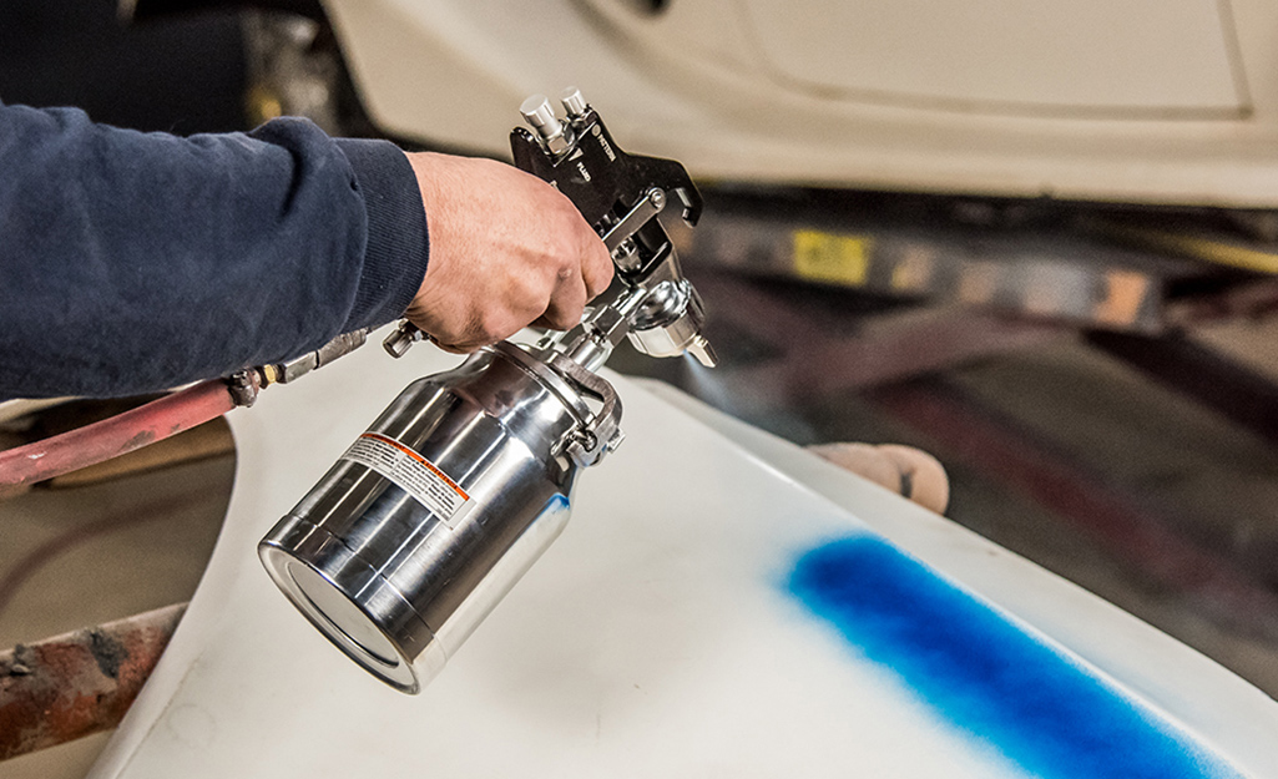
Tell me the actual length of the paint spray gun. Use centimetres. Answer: About 28.3 cm
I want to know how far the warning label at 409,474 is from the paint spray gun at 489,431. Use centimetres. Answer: About 4.3 cm
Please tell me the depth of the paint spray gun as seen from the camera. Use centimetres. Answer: About 71.7 cm
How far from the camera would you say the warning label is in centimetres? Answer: About 70.1 cm
